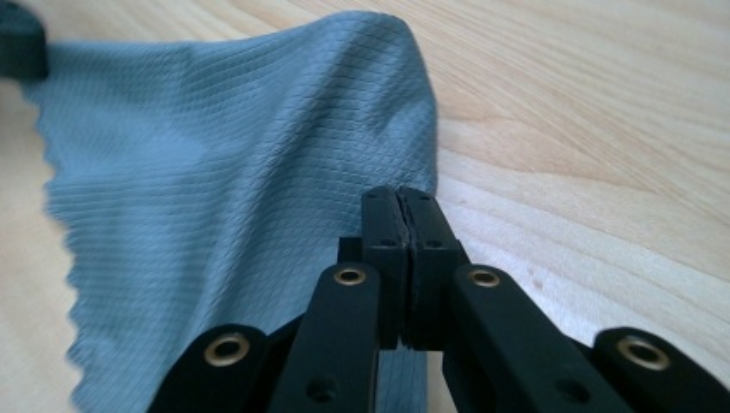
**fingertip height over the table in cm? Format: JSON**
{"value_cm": 1.7}

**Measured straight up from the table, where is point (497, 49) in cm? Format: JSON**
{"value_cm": 0.0}

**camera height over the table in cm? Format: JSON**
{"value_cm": 12.1}

